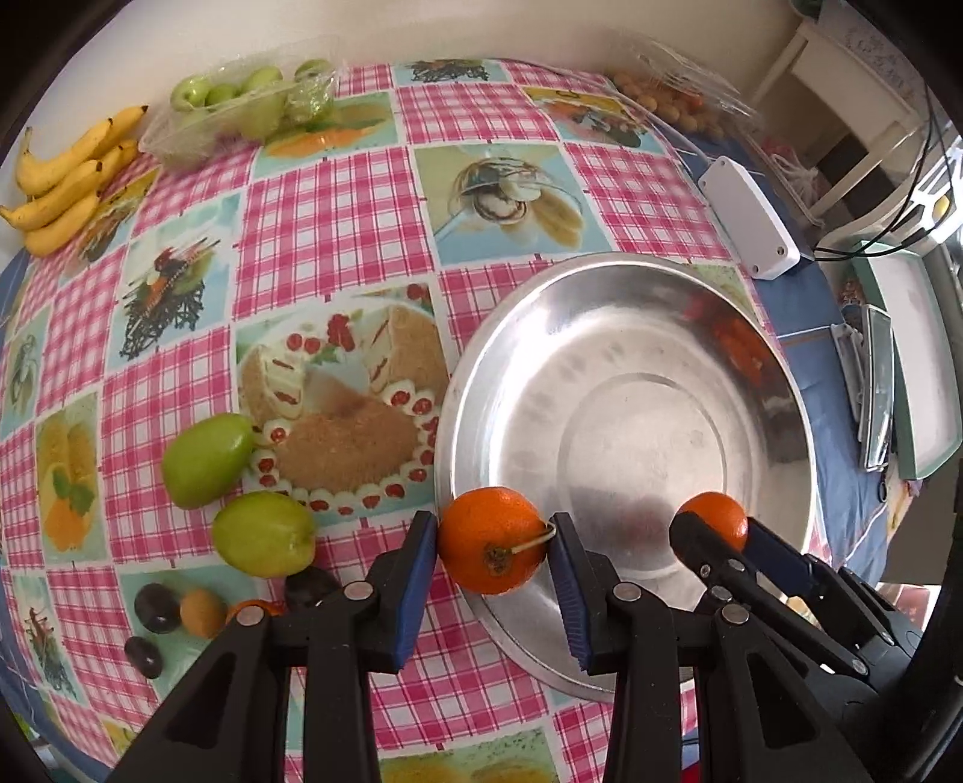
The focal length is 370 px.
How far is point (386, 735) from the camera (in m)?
0.137
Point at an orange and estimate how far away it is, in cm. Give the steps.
Pixel: (486, 523)
Edges: (465, 492), (517, 585)
Size in pixels = √((517 − 465)² + (585 − 492)²) = 107 px
Real size ≈ 3.3 cm
Depth = focal length × real size / size in pixels = 370 × 3.3 / 107 = 11.4 cm
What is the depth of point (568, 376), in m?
0.191
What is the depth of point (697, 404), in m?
0.202
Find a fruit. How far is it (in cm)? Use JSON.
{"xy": [205, 461], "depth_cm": 12.8}
